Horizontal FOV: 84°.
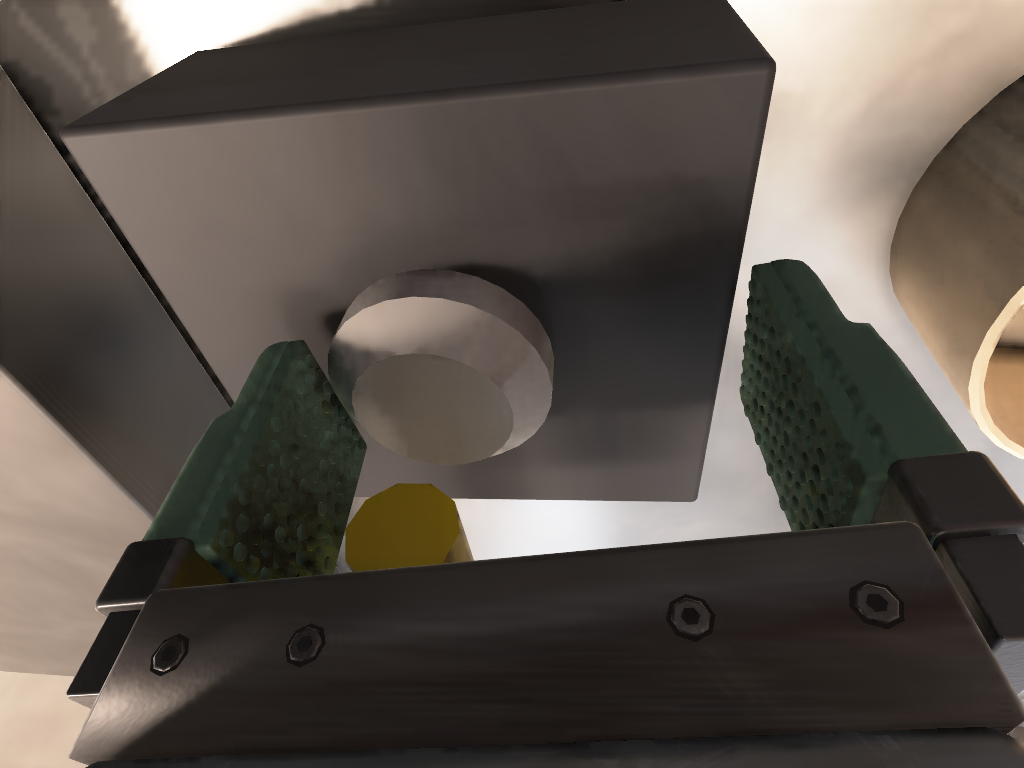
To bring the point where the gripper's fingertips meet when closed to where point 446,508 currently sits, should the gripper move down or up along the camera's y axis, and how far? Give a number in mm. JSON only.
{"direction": "down", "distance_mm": 27}

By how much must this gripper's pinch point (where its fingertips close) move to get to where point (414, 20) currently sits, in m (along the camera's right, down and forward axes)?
(-0.028, -0.084, 0.005)

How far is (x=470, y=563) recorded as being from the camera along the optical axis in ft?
0.225

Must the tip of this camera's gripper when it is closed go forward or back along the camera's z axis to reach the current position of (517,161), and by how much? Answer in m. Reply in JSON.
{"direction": "back", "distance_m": 0.029}

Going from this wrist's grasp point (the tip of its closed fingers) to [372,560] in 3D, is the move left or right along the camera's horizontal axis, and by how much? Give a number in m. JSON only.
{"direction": "left", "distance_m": 0.029}

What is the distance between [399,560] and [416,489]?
0.015 m

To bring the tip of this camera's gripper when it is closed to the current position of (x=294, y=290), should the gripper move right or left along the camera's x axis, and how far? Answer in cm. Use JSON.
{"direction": "left", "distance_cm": 5.3}

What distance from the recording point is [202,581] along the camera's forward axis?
3.54 inches

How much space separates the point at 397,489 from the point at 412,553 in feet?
0.049

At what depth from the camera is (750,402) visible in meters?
0.126

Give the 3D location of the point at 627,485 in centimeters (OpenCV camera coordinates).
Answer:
(3.4, 3.0, 16.6)

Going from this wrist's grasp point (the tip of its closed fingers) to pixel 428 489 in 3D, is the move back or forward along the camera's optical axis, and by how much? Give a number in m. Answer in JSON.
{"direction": "back", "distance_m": 0.021}

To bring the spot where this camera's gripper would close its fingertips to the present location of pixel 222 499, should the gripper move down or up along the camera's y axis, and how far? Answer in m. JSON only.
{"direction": "down", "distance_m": 0.023}

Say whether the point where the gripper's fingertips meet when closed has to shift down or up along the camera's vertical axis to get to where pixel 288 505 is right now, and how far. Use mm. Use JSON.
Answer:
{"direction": "down", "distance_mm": 27}

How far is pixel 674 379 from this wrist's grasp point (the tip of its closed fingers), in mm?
35

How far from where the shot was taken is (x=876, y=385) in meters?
0.082

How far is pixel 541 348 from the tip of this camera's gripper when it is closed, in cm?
1.0

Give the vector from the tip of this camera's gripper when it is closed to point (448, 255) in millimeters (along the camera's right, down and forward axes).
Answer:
(-17, -23, -14)

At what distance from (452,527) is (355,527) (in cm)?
1.9

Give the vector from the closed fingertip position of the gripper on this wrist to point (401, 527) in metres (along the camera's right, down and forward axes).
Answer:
(-0.025, 0.030, -0.026)
